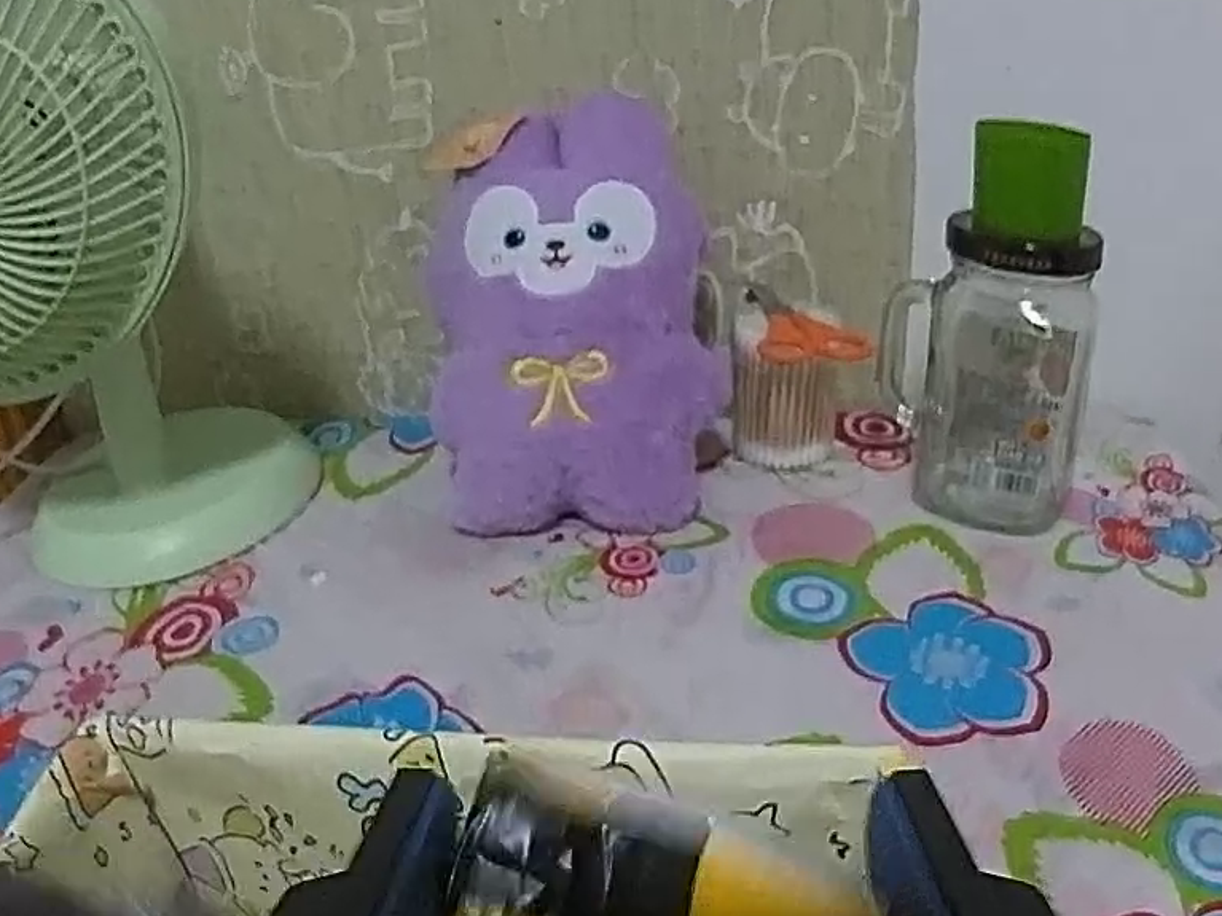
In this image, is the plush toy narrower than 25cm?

Yes.

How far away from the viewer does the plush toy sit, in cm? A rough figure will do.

Around 43cm.

